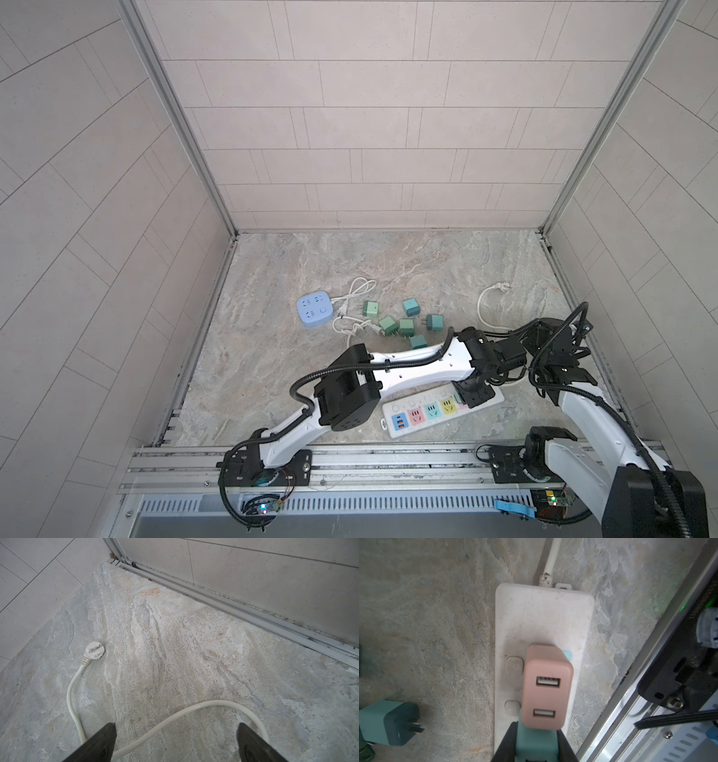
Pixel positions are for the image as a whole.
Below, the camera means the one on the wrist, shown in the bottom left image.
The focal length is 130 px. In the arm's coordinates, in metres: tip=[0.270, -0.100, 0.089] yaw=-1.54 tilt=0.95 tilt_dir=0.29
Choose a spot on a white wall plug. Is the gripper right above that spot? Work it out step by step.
White wall plug: at (94, 650)
Going straight down, the gripper lands at: (192, 726)
Gap right in the image ≈ -0.178 m
Gap up in the image ≈ 0.124 m
Image right, in the arm's axes = (cos(yaw), sin(yaw)) = (cos(-1.54), sin(-1.54)) = (0.031, -1.000)
Image up, in the arm's axes = (-sin(yaw), cos(yaw)) = (1.000, 0.031)
Move = gap right · image right + gap up · image up = -0.178 · (0.031, -1.000) + 0.124 · (1.000, 0.031) = (0.118, 0.182) m
New position = tip + move = (0.270, -0.100) + (0.118, 0.182) = (0.388, 0.082) m
Distance to move = √(0.118² + 0.182²) = 0.217 m
Lined up (within 0.02 m)? 0.217 ≥ 0.02, so no
